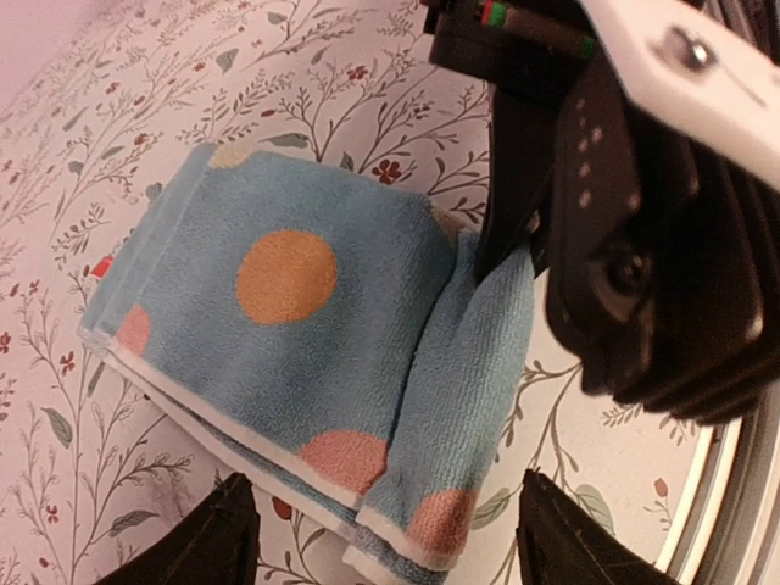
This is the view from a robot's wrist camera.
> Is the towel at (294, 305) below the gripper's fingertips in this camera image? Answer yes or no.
No.
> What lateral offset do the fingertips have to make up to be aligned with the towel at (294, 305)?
1.5in to the left.
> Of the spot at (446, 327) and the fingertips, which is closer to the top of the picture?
The spot at (446, 327).
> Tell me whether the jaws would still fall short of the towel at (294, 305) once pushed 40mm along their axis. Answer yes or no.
Yes.
